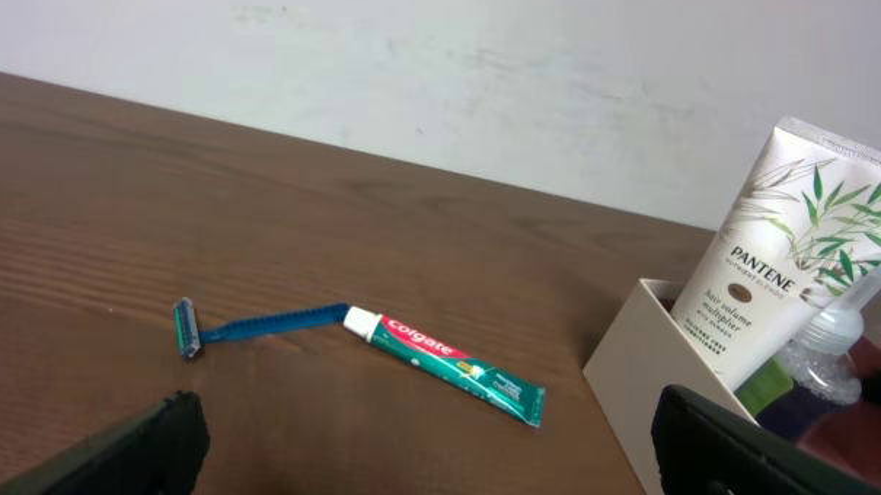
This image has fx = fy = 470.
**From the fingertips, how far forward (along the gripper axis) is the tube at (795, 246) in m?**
0.140

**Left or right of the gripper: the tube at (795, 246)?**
right

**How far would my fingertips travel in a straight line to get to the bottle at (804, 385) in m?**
0.270

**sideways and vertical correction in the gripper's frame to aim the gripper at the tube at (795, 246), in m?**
0.189 right, then 0.031 down

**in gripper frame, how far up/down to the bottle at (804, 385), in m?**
0.109 down

